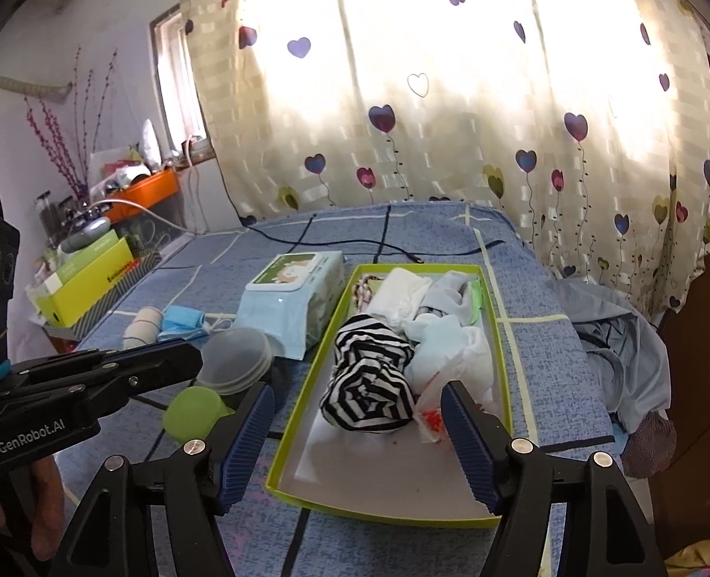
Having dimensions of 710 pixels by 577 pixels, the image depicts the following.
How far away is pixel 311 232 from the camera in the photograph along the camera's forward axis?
1.920ft

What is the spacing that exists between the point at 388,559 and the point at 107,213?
0.86 meters

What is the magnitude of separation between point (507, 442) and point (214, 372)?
212 mm

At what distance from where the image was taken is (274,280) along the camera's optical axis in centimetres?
30.0

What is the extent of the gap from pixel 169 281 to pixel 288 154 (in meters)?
0.37

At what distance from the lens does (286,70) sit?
1.656 ft

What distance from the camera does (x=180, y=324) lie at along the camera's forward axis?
33.9cm

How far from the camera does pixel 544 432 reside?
179mm

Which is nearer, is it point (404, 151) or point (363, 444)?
point (363, 444)

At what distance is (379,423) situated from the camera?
0.20 metres

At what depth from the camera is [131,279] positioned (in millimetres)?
555

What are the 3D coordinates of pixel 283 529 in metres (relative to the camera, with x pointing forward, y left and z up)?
(0.151, 0.049, -0.163)

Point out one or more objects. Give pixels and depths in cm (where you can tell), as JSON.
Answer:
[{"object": "green box", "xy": [298, 444], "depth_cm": 19.9}, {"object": "striped black-and-white cloth", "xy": [369, 386], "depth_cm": 18.8}, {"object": "clear round lid", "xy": [235, 357]}, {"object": "blue face mask", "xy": [181, 320], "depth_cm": 34.0}, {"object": "wipes pack", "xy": [293, 298], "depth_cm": 28.2}, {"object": "green cap", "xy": [194, 413], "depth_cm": 17.9}]

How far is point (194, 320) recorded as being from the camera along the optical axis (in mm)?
335

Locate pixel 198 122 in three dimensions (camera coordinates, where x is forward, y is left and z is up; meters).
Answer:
(0.735, 0.481, 0.522)

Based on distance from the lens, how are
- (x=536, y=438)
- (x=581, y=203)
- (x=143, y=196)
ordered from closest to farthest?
1. (x=536, y=438)
2. (x=581, y=203)
3. (x=143, y=196)

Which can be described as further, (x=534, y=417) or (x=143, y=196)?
(x=143, y=196)

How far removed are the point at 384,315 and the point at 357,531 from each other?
16.8cm
